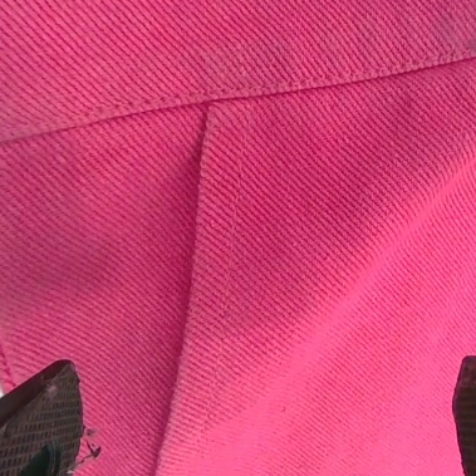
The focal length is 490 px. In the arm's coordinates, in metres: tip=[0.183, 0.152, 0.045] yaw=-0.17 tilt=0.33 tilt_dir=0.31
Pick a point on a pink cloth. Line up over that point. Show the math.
Pink cloth: at (268, 192)
Spot straight below the gripper: (241, 332)
Gap right in the image ≈ 0.008 m
Gap up in the image ≈ 0.032 m
Image right, in the arm's axes = (cos(yaw), sin(yaw)) = (cos(-0.17), sin(-0.17)) = (0.986, -0.169)
Image up, in the arm's axes = (-sin(yaw), cos(yaw)) = (0.169, 0.986)
Move = gap right · image right + gap up · image up = 0.008 · (0.986, -0.169) + 0.032 · (0.169, 0.986) = (0.013, 0.030) m
Target = tip + move = (0.183, 0.152) + (0.013, 0.030) = (0.196, 0.182) m
Length of the move = √(0.013² + 0.030²) = 0.033 m
Lined up to begin with (within 0.02 m)? 0.033 ≥ 0.02, so no
